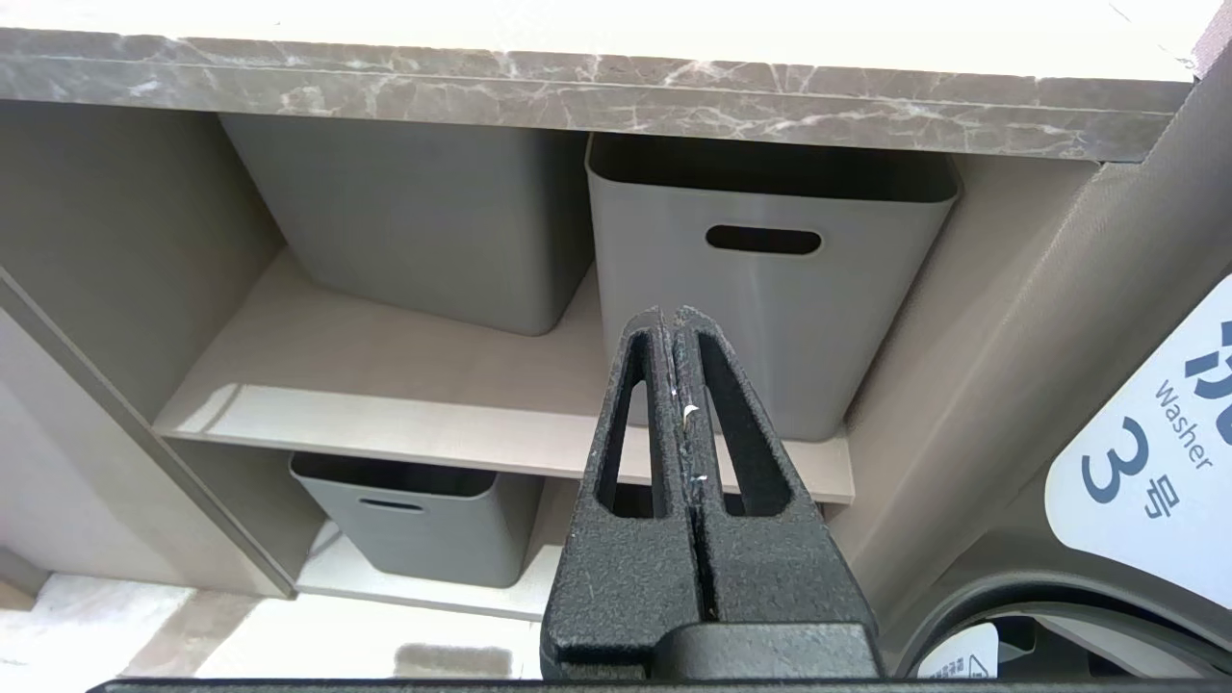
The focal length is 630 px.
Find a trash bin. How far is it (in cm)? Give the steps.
Pixel: (772, 234)
Endpoints: (600, 280), (902, 298)
Apparent size = sqrt((902 - 600)^2 + (298 - 280)^2) = 303 px
Real size: about 23.2 cm
Depth = focal length * real size / apparent size = 630 * 23.2 / 303 = 48.2 cm
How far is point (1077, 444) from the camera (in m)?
0.290
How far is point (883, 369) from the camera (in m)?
0.543
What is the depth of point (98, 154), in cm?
57.0
